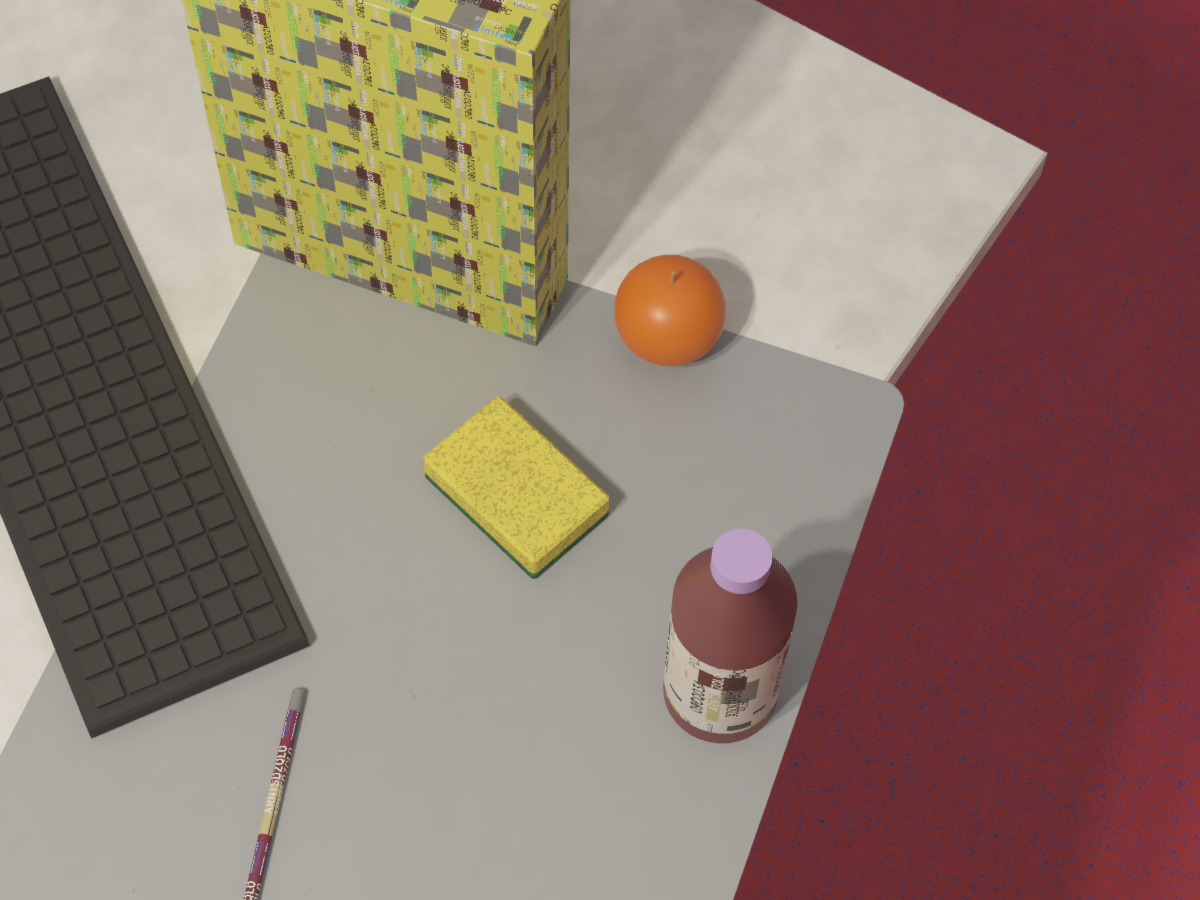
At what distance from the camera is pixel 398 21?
1191 millimetres

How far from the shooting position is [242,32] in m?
1.25

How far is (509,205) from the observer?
1.30 m

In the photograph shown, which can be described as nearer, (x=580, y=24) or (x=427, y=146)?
(x=427, y=146)

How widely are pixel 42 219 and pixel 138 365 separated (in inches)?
4.88

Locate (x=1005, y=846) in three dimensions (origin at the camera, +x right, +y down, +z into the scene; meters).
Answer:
(0.375, 0.367, 2.169)

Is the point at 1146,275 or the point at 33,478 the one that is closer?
the point at 33,478

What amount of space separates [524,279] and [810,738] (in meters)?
0.96

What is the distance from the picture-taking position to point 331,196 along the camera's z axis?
1.36 m

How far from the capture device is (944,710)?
2.23 m

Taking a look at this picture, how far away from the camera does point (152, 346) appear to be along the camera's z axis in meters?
1.40

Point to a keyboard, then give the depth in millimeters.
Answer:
(114,452), 1363 millimeters

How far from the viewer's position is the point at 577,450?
4.556ft

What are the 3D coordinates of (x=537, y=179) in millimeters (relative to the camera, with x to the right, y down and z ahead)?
(-34, -147, 1276)

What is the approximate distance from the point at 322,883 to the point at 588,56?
0.58 m

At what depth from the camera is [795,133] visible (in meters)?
1.50

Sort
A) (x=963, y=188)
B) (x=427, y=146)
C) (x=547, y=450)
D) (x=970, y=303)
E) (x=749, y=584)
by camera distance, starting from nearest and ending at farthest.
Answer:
1. (x=749, y=584)
2. (x=427, y=146)
3. (x=547, y=450)
4. (x=963, y=188)
5. (x=970, y=303)

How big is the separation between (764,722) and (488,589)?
176 millimetres
